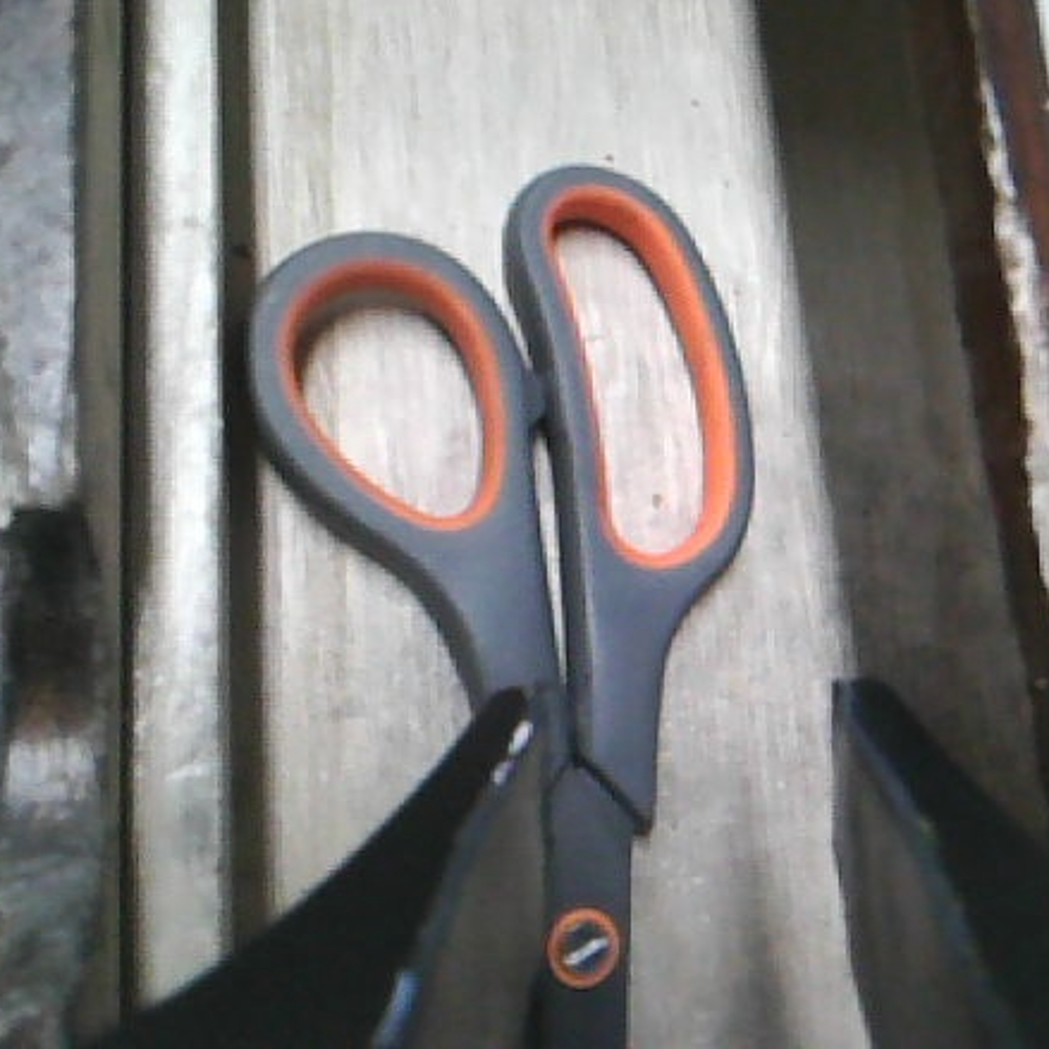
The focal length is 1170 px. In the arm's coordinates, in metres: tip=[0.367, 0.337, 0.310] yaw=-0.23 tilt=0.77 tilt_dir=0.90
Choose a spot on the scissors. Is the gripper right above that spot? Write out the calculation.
Scissors: pixel (600, 667)
Going straight down, the gripper lands at: (539, 796)
Offset right in the picture ≈ 0.006 m
Offset up in the picture ≈ 0.017 m
Picture right, in the arm's axes = (cos(yaw), sin(yaw)) = (cos(-0.23), sin(-0.23)) = (0.974, -0.228)
Picture up, in the arm's axes = (-sin(yaw), cos(yaw)) = (0.228, 0.974)
Move = offset right · picture right + offset up · picture up = 0.006 · (0.974, -0.228) + 0.017 · (0.228, 0.974) = (0.010, 0.015) m
Target = tip + move = (0.367, 0.337) + (0.010, 0.015) = (0.377, 0.352) m
Length of the move = √(0.010² + 0.015²) = 0.018 m
Lined up (within 0.02 m)? 0.018 < 0.02, so yes
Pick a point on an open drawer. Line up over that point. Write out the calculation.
Open drawer: pixel (405, 94)
Going straight down, the gripper lands at: (539, 796)
Offset right in the picture ≈ -0.026 m
Offset up in the picture ≈ 0.112 m
Picture right, in the arm's axes = (cos(yaw), sin(yaw)) = (cos(-0.23), sin(-0.23)) = (0.974, -0.228)
Picture up, in the arm's axes = (-sin(yaw), cos(yaw)) = (0.228, 0.974)
Move = offset right · picture right + offset up · picture up = -0.026 · (0.974, -0.228) + 0.112 · (0.228, 0.974) = (0.000, 0.115) m
Target = tip + move = (0.367, 0.337) + (0.000, 0.115) = (0.367, 0.452) m
Length of the move = √(0.000² + 0.115²) = 0.115 m
Already lined up (within 0.02 m)? 0.115 ≥ 0.02, so no
